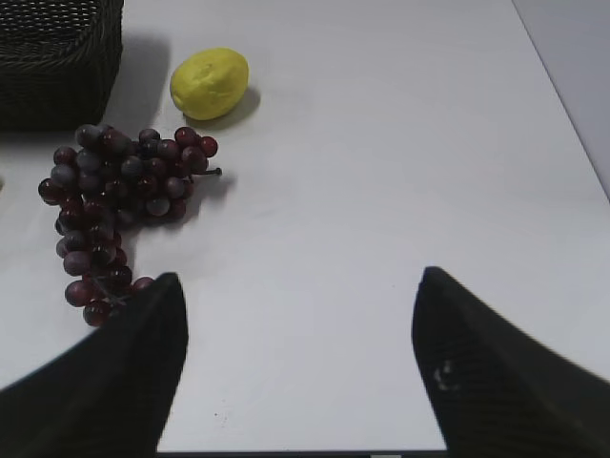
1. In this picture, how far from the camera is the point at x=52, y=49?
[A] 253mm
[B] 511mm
[B]
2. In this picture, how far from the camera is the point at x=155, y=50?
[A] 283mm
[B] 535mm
[B]
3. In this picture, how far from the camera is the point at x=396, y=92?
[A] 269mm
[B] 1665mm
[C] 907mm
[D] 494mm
[D]
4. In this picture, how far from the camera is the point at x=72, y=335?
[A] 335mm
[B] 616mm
[A]
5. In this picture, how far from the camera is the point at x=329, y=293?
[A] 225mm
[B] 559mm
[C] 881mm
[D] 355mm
[D]
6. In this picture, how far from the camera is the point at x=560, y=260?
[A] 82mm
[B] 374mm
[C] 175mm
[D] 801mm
[B]
